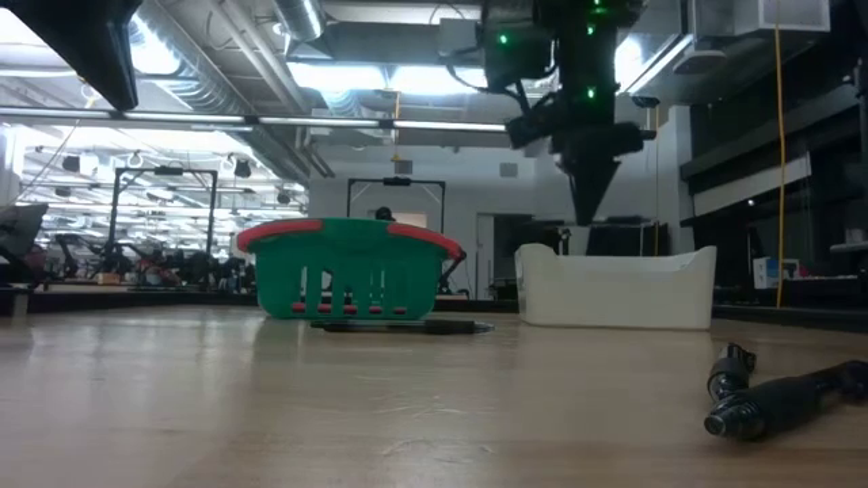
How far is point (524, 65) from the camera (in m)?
0.447
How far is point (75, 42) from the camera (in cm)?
28.1
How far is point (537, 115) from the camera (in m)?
0.431
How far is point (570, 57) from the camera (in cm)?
43.7
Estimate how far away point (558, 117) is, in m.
0.444
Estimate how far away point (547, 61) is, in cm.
45.2
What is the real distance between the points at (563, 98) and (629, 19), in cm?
9.4
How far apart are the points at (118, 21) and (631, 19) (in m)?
0.432
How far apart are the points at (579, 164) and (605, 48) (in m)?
0.113
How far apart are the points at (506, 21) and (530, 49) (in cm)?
5.3
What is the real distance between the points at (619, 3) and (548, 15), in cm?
6.6
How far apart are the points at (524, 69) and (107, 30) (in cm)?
34.6
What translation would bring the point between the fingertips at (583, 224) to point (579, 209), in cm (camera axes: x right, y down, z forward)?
-0.9, -1.5, -1.3
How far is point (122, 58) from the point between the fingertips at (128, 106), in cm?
3.4
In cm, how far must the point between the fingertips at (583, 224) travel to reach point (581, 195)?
3.7
